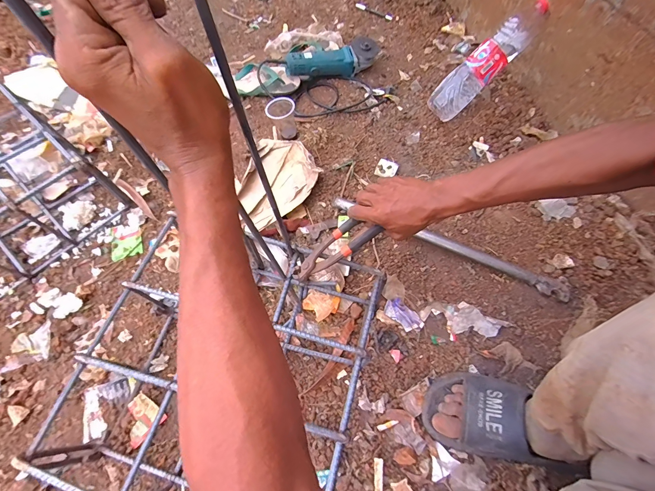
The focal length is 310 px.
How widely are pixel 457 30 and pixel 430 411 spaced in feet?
3.478

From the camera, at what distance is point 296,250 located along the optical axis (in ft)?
1.678

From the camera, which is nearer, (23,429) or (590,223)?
(23,429)

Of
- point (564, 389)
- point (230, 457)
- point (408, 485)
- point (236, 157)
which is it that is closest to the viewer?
point (230, 457)

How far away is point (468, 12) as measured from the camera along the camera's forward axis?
0.918 metres

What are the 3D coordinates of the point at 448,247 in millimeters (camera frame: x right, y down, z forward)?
(259, 4, 652)

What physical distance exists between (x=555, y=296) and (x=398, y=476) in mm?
427

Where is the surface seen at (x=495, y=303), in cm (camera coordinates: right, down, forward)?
(33.4, 11.4, 60.4)

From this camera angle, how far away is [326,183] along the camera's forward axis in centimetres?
74.7

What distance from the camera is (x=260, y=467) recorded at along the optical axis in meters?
0.175

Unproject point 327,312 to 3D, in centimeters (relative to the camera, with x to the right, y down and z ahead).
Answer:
(0.1, 12.9, 59.9)

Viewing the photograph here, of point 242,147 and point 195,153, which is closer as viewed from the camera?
point 195,153

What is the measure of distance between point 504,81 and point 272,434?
3.291ft

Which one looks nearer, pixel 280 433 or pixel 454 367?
pixel 280 433

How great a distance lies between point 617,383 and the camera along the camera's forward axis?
23.0 centimetres

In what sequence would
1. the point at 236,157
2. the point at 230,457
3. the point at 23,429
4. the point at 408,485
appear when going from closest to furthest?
the point at 230,457, the point at 408,485, the point at 23,429, the point at 236,157

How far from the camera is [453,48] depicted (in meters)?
0.922

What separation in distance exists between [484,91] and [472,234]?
1.485 ft

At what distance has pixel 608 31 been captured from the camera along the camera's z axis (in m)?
0.593

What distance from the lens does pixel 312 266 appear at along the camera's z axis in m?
0.486

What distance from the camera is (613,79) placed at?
610 mm

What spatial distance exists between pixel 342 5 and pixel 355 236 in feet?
2.986

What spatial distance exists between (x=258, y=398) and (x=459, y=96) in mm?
844
